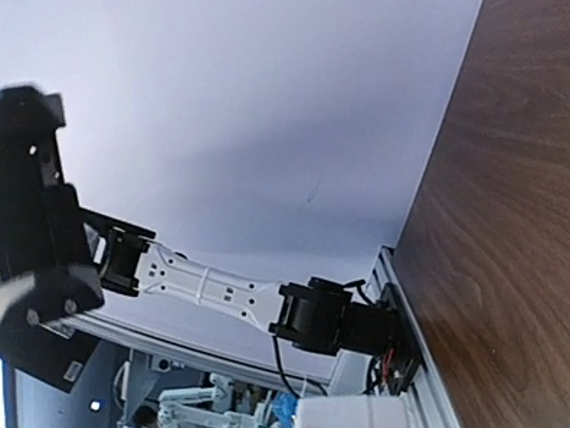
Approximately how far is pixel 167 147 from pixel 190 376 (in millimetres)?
901

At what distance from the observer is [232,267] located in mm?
813

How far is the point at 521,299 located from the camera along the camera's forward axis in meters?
0.343

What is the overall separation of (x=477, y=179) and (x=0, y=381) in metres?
4.341

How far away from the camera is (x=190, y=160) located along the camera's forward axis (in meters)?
0.767

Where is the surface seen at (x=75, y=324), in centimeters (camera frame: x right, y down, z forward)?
(-39.9, 20.7, 85.6)

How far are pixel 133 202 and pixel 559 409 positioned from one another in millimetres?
697

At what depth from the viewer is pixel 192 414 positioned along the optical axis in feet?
4.661

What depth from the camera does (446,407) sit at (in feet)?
1.341

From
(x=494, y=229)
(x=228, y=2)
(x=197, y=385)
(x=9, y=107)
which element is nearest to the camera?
(x=9, y=107)

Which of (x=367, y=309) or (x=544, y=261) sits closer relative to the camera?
(x=544, y=261)

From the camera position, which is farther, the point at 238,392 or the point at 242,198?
the point at 238,392

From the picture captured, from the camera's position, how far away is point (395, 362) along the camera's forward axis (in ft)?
1.799

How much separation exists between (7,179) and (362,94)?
22.72 inches

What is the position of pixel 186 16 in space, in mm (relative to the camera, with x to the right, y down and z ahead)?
(-156, -302, 704)

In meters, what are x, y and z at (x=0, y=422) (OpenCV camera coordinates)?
(-2.621, 1.864, 3.665)

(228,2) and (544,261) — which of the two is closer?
(544,261)

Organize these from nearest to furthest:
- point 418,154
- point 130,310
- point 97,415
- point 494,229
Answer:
point 494,229
point 418,154
point 130,310
point 97,415

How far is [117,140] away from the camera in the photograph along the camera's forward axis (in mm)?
763

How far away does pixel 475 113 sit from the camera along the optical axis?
54.9 centimetres

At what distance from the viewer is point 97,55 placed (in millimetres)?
725

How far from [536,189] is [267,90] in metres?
0.466

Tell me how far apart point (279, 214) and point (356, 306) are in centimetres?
24.3
